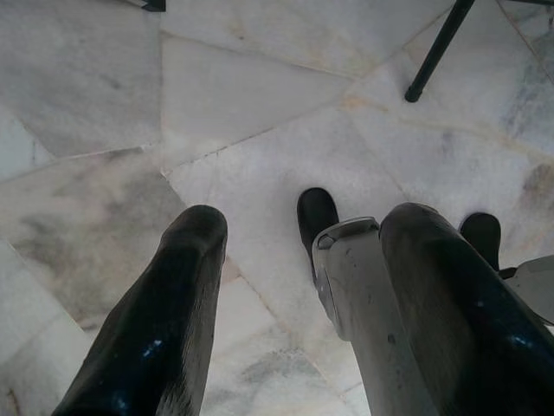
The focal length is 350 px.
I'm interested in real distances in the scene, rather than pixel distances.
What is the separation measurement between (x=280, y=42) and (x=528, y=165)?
47.9 centimetres

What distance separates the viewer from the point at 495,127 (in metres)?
0.61

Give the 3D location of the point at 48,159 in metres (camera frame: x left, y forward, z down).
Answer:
(0.416, 0.619, -0.095)

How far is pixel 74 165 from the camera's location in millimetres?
619

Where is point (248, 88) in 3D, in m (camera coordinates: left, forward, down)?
(0.056, 0.603, -0.213)

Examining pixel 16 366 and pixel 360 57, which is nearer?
pixel 360 57

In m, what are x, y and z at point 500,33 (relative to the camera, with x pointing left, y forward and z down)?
(-0.368, 0.592, -0.303)

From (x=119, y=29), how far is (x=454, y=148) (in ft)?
2.00

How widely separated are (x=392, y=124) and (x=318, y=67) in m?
0.16

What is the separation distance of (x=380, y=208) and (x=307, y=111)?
0.696 feet

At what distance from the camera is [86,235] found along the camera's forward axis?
634mm

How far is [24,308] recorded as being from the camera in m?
0.66

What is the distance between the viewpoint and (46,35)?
59.5 centimetres

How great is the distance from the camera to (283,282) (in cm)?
63.2

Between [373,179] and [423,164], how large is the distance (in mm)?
91

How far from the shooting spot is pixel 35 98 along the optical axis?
0.61 meters

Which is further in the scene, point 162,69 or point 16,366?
point 16,366

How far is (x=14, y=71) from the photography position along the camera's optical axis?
0.60 metres

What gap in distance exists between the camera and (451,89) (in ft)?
1.97

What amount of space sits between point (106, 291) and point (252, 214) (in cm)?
30.8
